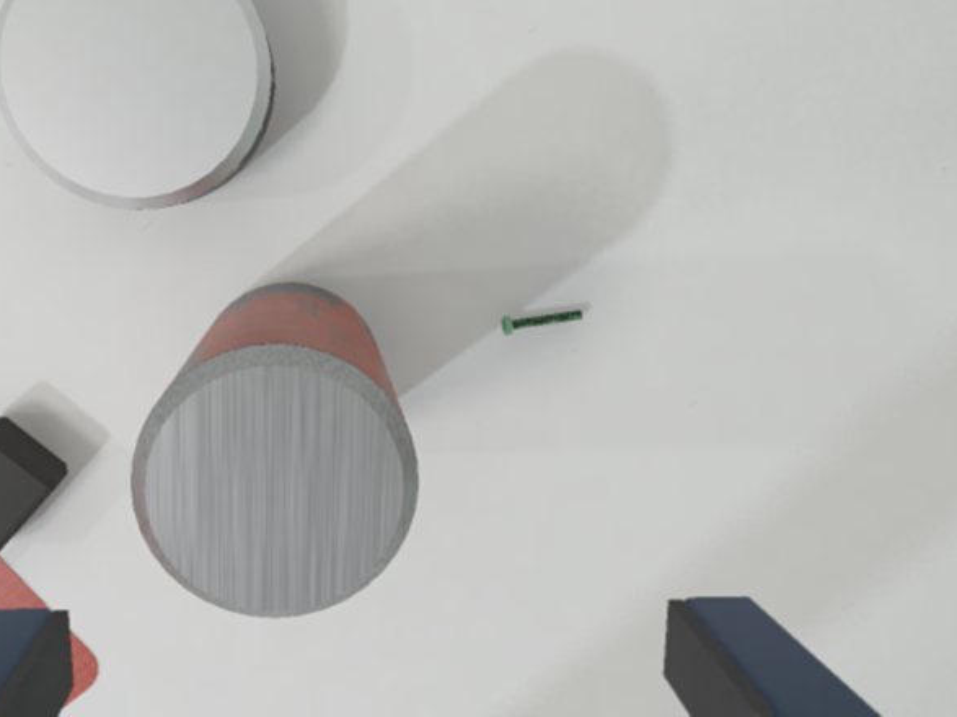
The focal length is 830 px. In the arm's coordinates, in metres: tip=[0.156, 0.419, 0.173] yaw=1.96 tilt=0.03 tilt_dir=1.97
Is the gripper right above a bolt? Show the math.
Bolt: at (538, 320)
Spot straight below the gripper: (347, 448)
Error right in the picture ≈ 0.073 m
Error up in the picture ≈ 0.008 m
Picture right, in the arm's axes = (cos(yaw), sin(yaw)) = (cos(1.96), sin(1.96)) = (-0.379, 0.925)
Picture up, in the arm's axes = (-sin(yaw), cos(yaw)) = (-0.925, -0.379)
Move = error right × picture right + error up × picture up = 0.073 × (-0.379, 0.925) + 0.008 × (-0.925, -0.379) = (-0.035, 0.064) m
Goal = tip + move = (0.156, 0.419) + (-0.035, 0.064) = (0.121, 0.483) m
Distance to move = √((-0.035)² + 0.064²) = 0.073 m
Lined up (within 0.02 m)? 0.073 ≥ 0.02, so no
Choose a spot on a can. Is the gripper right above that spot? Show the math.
Can: at (277, 458)
Spot straight below the gripper: (347, 448)
Error right in the picture ≈ -0.016 m
Error up in the picture ≈ -0.002 m
Picture right, in the arm's axes = (cos(yaw), sin(yaw)) = (cos(1.96), sin(1.96)) = (-0.379, 0.925)
Picture up, in the arm's axes = (-sin(yaw), cos(yaw)) = (-0.925, -0.379)
Move = error right × picture right + error up × picture up = -0.016 × (-0.379, 0.925) + (-0.002) × (-0.925, -0.379) = (0.008, -0.014) m
Goal = tip + move = (0.156, 0.419) + (0.008, -0.014) = (0.164, 0.405) m
Distance to move = √(0.008² + (-0.014)²) = 0.016 m
Lined up (within 0.02 m)? 0.016 < 0.02, so yes
